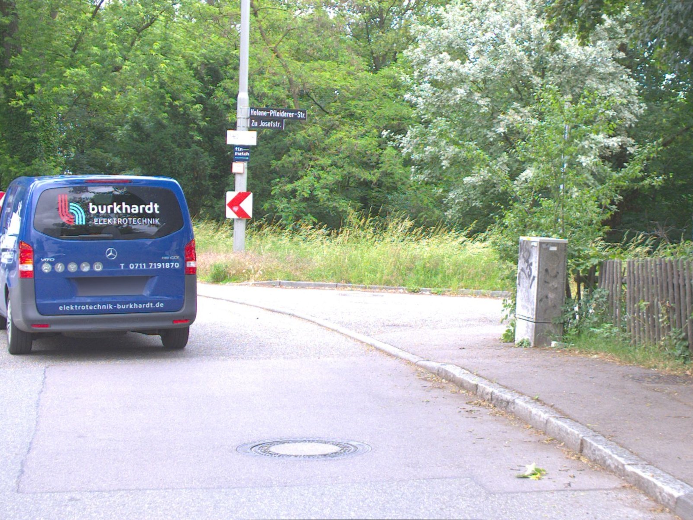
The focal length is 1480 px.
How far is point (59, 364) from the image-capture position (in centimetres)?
1438

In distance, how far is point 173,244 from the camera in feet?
47.8

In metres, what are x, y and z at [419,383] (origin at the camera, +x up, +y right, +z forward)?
(-1.04, 0.62, 12.58)

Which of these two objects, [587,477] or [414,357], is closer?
[587,477]

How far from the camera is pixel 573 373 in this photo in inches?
479

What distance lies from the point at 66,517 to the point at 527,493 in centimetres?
236

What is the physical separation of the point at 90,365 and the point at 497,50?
1753cm

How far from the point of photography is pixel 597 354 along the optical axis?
45.7ft

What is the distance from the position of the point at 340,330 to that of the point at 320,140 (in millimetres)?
22124

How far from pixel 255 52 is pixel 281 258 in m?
13.5

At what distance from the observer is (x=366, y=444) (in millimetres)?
9578

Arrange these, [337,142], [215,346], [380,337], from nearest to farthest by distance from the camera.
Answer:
1. [215,346]
2. [380,337]
3. [337,142]

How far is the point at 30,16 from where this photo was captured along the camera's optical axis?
38.0 m

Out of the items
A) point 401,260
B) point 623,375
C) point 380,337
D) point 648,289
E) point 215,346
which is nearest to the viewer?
point 623,375

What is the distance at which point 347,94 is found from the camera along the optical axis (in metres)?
45.2

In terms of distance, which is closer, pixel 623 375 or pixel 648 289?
pixel 623 375

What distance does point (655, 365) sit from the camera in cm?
1269

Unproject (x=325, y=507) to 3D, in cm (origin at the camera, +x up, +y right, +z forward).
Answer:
(-125, -10, 755)

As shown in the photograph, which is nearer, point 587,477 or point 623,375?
point 587,477

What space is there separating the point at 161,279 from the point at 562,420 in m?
5.85

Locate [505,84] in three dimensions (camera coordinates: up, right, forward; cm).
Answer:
(359, 327, 3062)

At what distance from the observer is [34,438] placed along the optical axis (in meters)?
9.69

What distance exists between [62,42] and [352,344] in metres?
23.8
